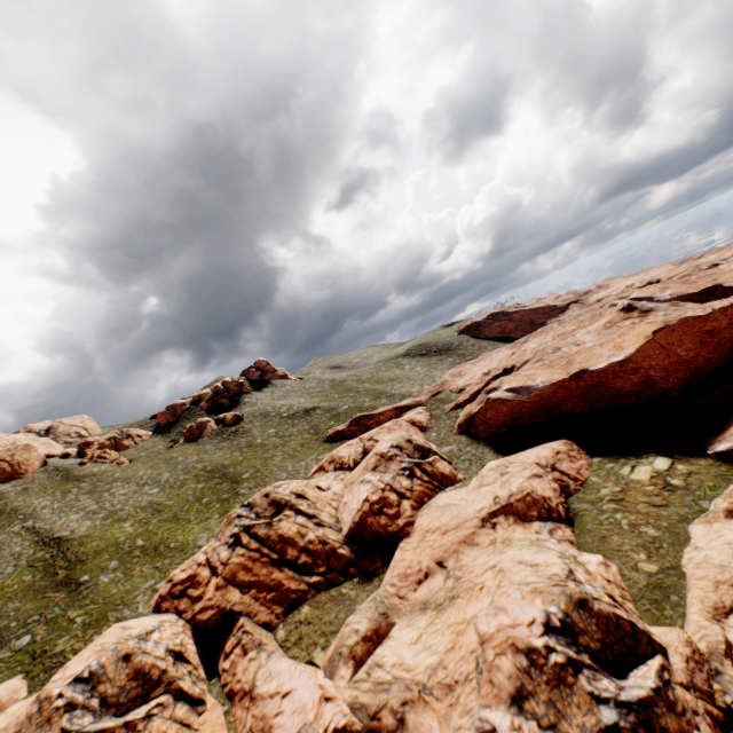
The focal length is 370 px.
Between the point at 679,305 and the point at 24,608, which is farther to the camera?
the point at 679,305

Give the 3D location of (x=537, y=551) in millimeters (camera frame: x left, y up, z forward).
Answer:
(-11351, -12262, 24297)

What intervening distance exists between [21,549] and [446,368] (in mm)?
72247

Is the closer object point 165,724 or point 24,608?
point 165,724

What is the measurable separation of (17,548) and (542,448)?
212ft

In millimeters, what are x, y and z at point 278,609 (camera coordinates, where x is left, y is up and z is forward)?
(7217, -20046, 30188)

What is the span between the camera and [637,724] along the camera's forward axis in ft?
48.1

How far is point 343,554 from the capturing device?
33.4m

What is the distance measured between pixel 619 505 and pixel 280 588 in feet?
98.7

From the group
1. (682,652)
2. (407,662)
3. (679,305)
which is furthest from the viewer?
(679,305)

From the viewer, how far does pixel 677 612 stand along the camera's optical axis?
74.4 ft

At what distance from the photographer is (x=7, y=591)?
39531 mm

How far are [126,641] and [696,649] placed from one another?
34.1 m

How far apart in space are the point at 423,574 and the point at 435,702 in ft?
33.9

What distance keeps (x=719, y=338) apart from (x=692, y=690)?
41680 mm

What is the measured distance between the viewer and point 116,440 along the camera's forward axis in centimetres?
7456

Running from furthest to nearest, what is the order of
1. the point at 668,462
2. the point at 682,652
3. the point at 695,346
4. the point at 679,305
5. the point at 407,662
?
the point at 679,305 → the point at 695,346 → the point at 668,462 → the point at 407,662 → the point at 682,652

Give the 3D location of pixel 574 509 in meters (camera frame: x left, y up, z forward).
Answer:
(-18.47, -12.67, 32.56)

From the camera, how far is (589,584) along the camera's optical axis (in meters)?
20.5

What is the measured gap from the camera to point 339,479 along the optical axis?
46344 millimetres

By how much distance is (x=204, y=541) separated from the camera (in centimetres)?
4244

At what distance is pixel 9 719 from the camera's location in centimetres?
2445

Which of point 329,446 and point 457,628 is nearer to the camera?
point 457,628
